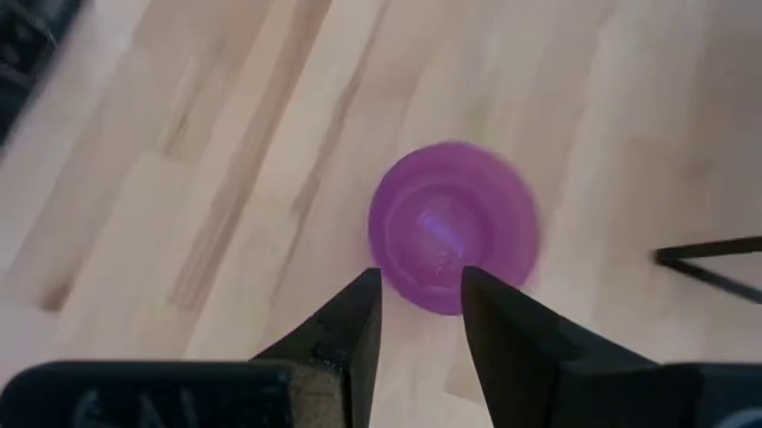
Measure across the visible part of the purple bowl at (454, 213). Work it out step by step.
Physical size ≈ 13.5 cm
Edges: (377, 260), (528, 190)
Apparent size = √((528 − 377)² + (260 − 190)²) = 166 px
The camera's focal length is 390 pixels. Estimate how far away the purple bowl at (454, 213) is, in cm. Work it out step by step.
Depth = focal length × physical size / apparent size = 390 × 13.5 / 166 = 31.7 cm
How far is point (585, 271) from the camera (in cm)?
30.9
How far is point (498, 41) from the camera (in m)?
0.338
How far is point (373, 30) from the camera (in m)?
0.330
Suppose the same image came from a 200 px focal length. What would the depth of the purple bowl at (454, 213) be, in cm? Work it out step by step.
Depth = focal length × physical size / apparent size = 200 × 13.5 / 166 = 16.3 cm
